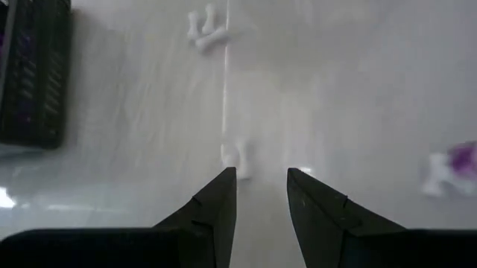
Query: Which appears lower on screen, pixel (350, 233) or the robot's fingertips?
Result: pixel (350, 233)
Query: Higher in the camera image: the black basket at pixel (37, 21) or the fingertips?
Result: the black basket at pixel (37, 21)
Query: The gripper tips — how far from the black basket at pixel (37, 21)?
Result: 0.165 m
